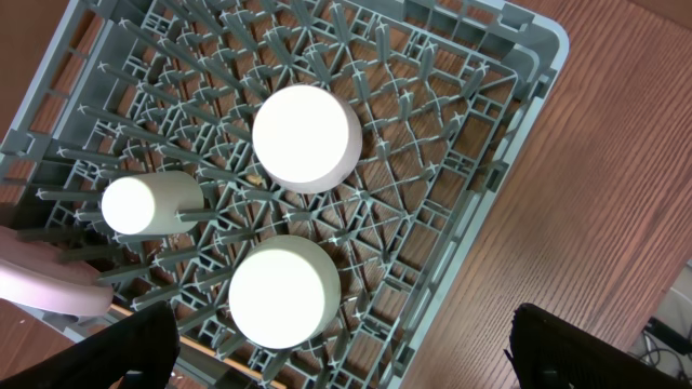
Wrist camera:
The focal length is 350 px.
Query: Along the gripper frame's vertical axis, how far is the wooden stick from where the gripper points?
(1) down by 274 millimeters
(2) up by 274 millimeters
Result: 1
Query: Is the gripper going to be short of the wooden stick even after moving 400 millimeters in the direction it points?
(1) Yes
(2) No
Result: 2
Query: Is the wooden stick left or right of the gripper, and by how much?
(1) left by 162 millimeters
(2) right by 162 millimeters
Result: 1
